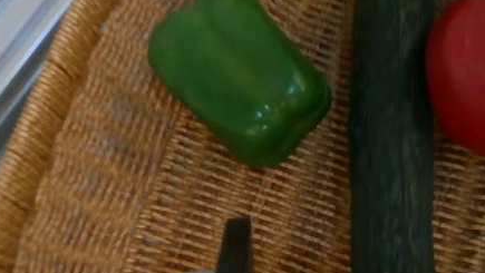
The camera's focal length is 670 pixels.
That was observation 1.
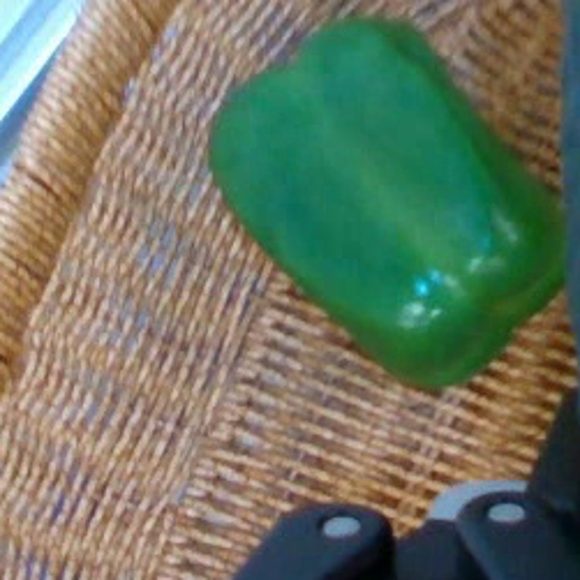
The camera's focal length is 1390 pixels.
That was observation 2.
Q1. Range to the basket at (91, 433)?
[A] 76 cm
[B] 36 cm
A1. B

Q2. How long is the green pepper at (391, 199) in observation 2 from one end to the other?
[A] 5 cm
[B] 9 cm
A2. B

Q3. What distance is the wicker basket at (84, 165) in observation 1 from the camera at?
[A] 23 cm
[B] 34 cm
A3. B

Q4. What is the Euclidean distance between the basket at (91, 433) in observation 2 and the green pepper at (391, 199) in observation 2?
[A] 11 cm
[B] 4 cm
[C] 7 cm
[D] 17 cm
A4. A

